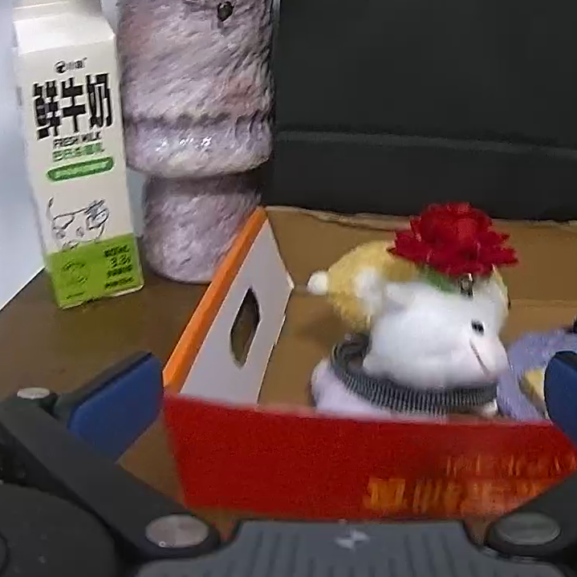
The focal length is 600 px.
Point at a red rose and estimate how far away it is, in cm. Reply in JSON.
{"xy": [453, 241], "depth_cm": 27.7}
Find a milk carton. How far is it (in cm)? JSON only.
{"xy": [69, 81], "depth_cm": 37.6}
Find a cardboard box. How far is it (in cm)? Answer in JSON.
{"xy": [252, 447], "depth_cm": 23.1}
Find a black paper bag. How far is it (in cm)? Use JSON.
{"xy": [448, 45], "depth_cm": 40.5}
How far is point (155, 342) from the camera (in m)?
0.39
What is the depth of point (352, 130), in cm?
42.8
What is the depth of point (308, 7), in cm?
40.2
